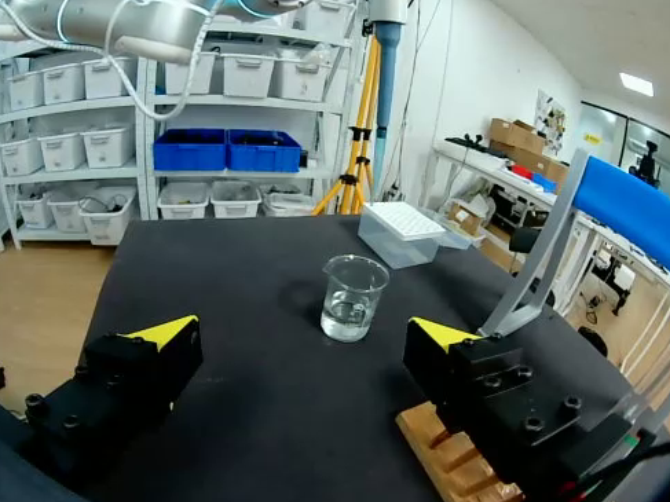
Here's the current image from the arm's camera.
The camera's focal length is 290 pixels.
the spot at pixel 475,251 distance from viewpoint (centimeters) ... 57.9
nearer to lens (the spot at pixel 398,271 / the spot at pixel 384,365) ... spot at pixel 384,365
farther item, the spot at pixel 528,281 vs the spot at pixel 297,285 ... spot at pixel 297,285
